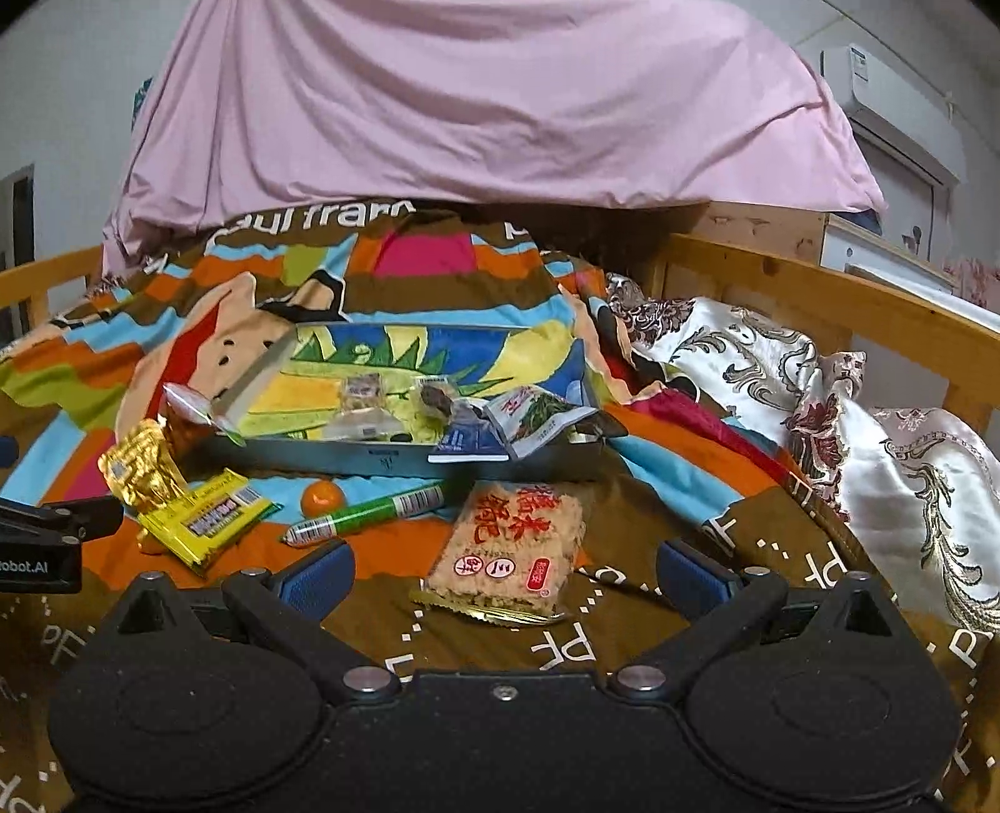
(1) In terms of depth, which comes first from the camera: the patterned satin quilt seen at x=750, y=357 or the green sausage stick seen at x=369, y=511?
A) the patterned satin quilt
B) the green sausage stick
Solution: B
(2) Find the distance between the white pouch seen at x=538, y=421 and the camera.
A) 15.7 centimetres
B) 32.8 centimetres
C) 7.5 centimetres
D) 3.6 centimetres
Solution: B
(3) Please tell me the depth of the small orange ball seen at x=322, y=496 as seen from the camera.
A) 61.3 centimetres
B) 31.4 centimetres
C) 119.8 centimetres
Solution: B
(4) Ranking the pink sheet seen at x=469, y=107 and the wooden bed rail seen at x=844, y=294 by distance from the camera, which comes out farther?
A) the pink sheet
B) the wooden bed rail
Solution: A
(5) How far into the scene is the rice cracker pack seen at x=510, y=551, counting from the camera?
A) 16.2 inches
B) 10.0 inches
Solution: B
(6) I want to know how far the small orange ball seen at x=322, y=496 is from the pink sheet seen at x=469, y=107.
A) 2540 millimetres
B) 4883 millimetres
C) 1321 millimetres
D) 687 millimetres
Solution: D
